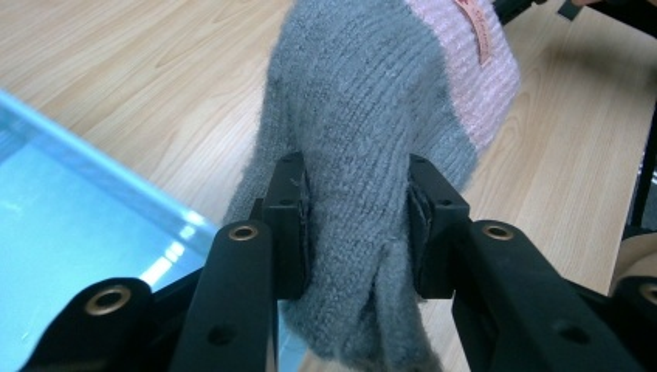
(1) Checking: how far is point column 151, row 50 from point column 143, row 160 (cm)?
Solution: 12 cm.
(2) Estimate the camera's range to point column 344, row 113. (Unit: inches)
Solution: 4 in.
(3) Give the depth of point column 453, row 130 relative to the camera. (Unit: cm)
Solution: 11 cm.
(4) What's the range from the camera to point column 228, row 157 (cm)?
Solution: 27 cm.
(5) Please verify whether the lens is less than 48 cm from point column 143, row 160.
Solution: Yes.
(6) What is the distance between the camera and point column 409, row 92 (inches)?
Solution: 4 in.
